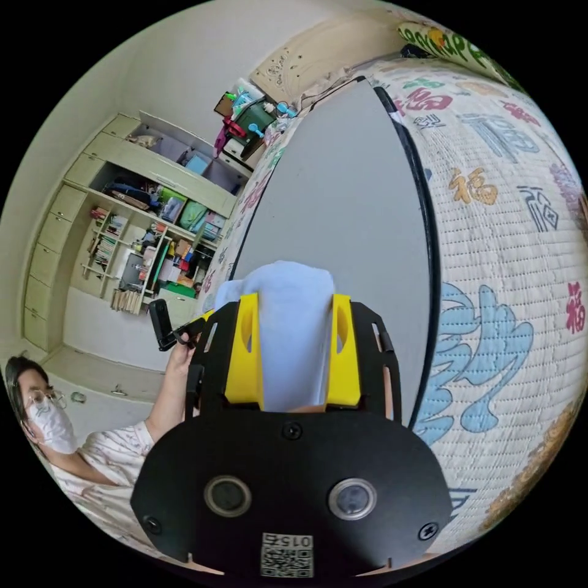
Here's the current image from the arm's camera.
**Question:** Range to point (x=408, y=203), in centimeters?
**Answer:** Approx. 16.0 centimeters

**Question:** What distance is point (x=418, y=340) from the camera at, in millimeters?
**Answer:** Approx. 127 millimeters

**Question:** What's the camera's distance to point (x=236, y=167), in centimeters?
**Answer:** Approx. 178.2 centimeters

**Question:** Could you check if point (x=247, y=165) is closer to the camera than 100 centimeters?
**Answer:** Nope

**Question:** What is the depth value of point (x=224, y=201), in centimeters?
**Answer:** Approx. 235.6 centimeters

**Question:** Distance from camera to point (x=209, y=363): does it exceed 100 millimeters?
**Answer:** Nope

